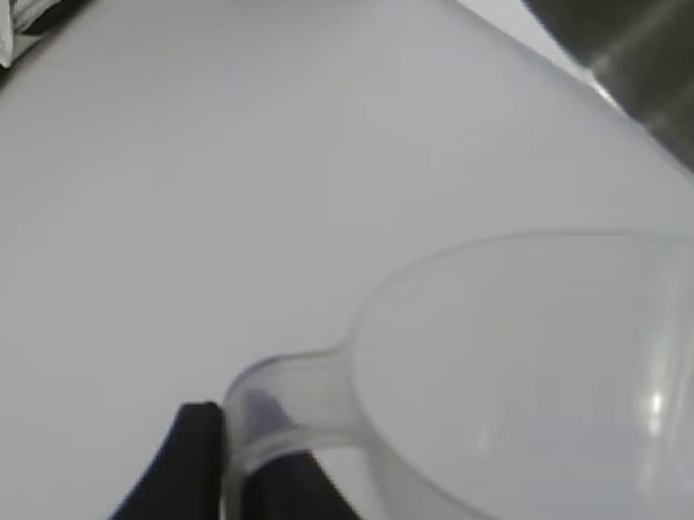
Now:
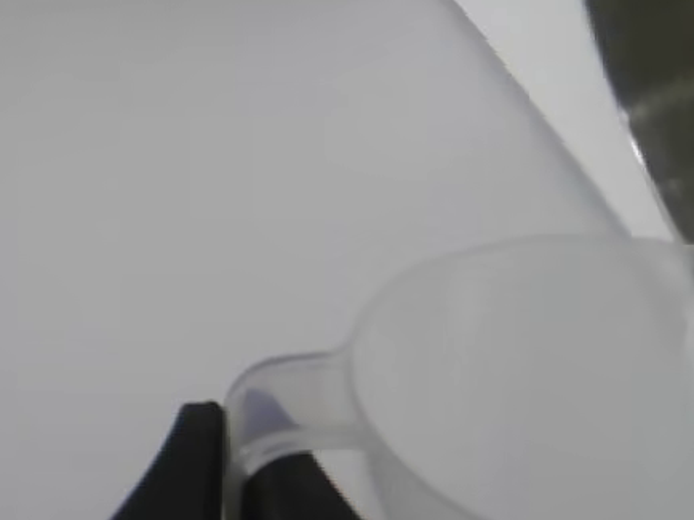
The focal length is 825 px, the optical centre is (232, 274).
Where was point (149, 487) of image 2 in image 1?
on the gripper
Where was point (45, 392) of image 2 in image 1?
hidden
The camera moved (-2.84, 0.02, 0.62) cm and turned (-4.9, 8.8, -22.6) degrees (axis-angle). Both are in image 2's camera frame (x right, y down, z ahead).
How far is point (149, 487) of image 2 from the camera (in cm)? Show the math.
Match in image 1: it moves with the camera, so can't triangulate
Estimated depth ≈ 9.3 cm
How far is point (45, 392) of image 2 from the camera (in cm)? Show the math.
Match in image 1: hidden, so can't triangulate
Estimated depth ≈ 49.0 cm
